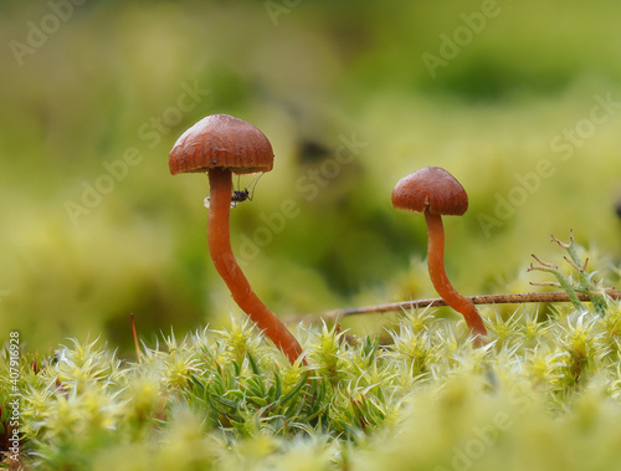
The mushroom stem near 232,267 — real length, in centimeters? Say it as you would aloud.
three centimetres
Which is bigger in real life, the mushroom near 220,164 or the mushroom cap near 221,147?
the mushroom
